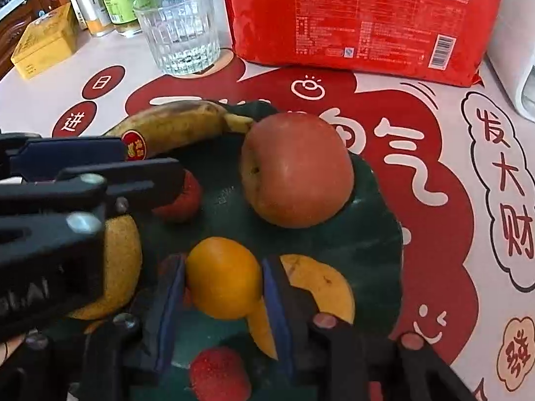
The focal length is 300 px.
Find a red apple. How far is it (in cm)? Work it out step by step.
Location: (296, 168)
Endpoints: (286, 113), (307, 227)
Apparent span = √((307 − 286)² + (227 − 113)²) = 116 px
True span ≈ 6.4 cm
Distance = focal length × true span / apparent span = 300 × 6.4 / 116 = 16.6 cm
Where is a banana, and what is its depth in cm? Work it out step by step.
Location: (166, 128)
Endpoints: (172, 102), (184, 146)
Apparent span = √((184 − 172)² + (146 − 102)²) = 46 px
True span ≈ 3.2 cm
Distance = focal length × true span / apparent span = 300 × 3.2 / 46 = 20.9 cm
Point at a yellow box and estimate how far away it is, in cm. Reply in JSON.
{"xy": [49, 39], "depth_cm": 36.0}
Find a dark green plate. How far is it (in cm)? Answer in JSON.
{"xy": [359, 241], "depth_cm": 16.3}
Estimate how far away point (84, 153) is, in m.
0.129
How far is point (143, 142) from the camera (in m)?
0.200
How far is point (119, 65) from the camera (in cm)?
34.4
